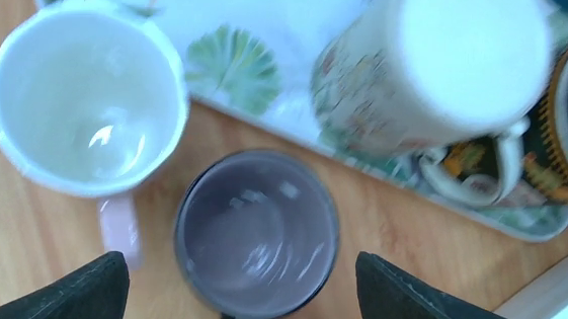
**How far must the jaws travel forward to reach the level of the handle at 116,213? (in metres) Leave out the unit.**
0.044

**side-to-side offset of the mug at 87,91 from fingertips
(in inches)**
3.1 to the left

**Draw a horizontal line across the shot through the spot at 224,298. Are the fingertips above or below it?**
above

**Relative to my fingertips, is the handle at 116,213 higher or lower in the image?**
higher

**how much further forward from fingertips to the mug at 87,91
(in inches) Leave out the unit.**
4.6

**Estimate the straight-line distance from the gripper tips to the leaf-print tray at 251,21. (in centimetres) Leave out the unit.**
22.9

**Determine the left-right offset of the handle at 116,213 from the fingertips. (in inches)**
2.1 to the left

